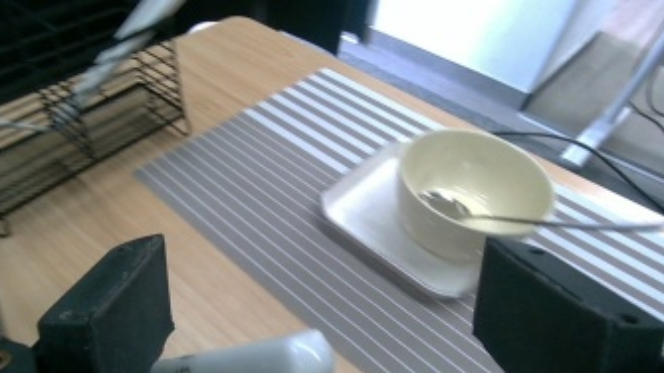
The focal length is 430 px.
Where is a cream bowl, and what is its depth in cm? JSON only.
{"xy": [458, 163], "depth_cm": 38.6}
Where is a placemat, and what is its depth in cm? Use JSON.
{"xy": [246, 175], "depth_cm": 42.5}
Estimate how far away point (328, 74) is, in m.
0.557
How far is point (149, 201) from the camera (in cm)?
39.8
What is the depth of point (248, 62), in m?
0.570
